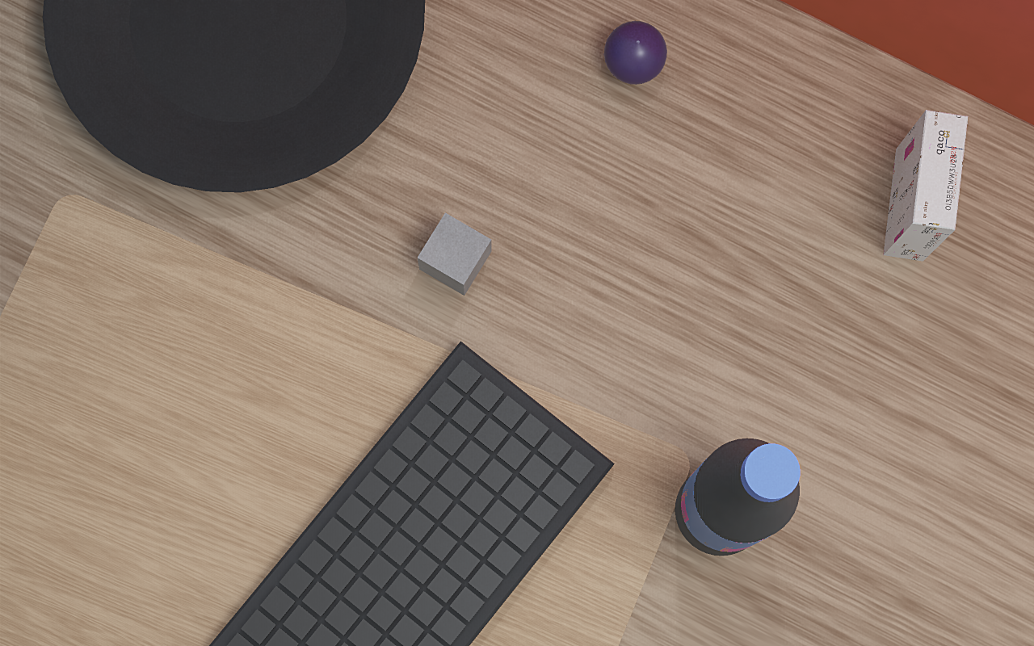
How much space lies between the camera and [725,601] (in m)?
1.229

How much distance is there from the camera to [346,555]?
3.982 feet

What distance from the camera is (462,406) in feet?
4.045

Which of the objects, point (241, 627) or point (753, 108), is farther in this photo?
point (753, 108)

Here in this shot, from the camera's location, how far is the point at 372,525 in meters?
1.217

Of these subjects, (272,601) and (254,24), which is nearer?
(272,601)

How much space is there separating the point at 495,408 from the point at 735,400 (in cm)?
16.1

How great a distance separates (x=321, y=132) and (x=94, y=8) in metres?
0.180

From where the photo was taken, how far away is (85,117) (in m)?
1.260

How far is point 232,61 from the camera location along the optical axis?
1289mm

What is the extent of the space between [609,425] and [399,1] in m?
0.323

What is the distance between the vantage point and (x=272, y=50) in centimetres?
129.1

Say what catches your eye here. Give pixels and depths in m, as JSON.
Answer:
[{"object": "cube", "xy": [454, 253], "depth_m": 1.234}, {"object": "ball", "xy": [635, 52], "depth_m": 1.255}]

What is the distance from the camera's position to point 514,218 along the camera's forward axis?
50.22 inches

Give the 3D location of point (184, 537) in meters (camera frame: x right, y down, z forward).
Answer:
(-0.218, 0.140, 1.231)

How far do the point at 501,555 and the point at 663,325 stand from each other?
190 mm

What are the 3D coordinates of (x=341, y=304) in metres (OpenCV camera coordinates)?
(-0.118, -0.012, 1.263)
